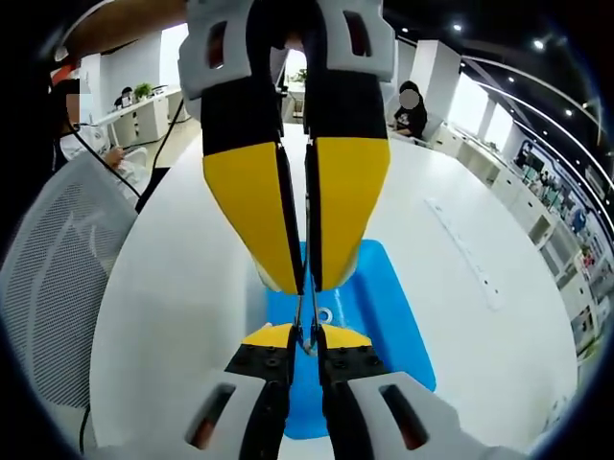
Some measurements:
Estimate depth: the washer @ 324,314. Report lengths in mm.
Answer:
195 millimeters
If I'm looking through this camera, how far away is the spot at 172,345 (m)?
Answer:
0.143 meters
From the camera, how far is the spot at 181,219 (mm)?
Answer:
263 millimeters
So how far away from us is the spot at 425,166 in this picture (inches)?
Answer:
22.8 inches
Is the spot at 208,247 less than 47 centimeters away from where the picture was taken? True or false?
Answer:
true
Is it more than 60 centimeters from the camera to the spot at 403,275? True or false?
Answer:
false
